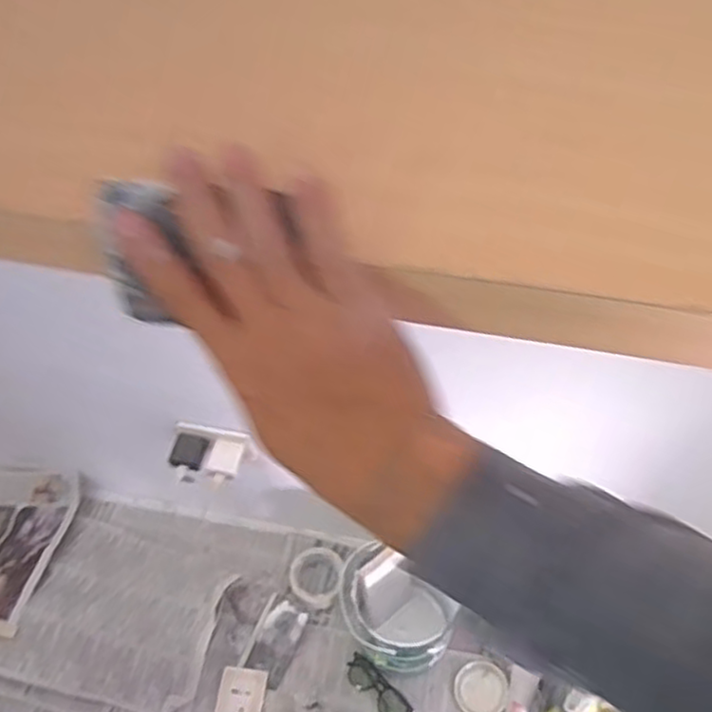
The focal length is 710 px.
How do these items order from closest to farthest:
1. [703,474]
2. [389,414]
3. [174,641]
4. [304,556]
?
[389,414], [703,474], [174,641], [304,556]

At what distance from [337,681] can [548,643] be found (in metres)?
1.05

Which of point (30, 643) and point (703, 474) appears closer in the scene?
point (703, 474)

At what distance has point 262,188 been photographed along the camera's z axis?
32.1cm

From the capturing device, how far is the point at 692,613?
0.861 feet

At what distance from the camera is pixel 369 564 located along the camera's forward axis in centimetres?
112.5

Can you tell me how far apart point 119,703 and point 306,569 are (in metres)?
0.39

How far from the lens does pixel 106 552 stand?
1.36 meters

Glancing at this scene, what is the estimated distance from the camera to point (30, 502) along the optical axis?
1.44 meters

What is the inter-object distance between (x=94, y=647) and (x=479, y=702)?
2.223ft

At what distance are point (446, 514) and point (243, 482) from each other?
1120 mm

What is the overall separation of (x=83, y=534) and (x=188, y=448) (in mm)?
386

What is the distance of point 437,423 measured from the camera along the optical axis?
0.31m

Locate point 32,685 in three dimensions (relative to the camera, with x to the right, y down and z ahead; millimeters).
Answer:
(-566, 578, 1243)

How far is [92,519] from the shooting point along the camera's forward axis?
4.703 feet

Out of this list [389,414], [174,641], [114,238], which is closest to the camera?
[389,414]

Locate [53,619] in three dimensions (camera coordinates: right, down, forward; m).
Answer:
(-0.527, 0.460, 1.240)

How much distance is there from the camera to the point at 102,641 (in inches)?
48.75

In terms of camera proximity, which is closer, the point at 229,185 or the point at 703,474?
the point at 229,185

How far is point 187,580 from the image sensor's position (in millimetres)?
1311

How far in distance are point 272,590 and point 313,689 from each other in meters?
0.19

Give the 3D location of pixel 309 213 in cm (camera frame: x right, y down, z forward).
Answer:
(-2.0, -6.2, 31.2)

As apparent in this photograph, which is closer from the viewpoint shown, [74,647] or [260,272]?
[260,272]
